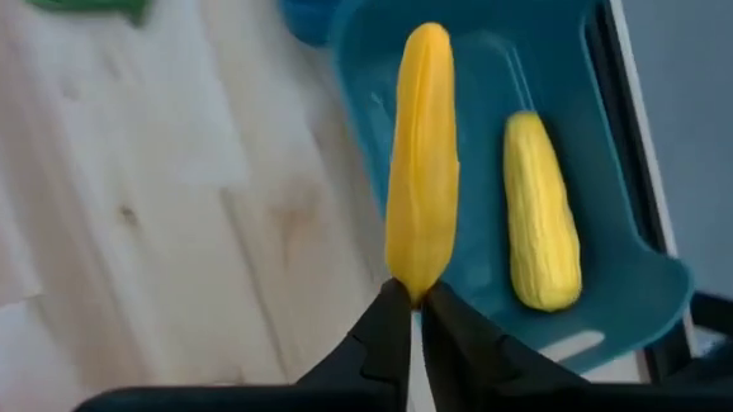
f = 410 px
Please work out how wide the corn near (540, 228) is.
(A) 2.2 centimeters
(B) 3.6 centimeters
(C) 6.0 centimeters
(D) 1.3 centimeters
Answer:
(B) 3.6 centimeters
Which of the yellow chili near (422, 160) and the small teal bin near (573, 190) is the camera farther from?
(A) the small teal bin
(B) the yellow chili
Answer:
(A) the small teal bin
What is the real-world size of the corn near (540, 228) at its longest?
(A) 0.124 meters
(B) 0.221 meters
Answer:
(A) 0.124 meters
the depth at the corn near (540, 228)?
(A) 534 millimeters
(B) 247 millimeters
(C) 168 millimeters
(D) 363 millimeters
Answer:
(B) 247 millimeters
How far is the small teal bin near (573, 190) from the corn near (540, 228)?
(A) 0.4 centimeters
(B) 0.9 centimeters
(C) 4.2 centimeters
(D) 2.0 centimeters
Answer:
(C) 4.2 centimeters
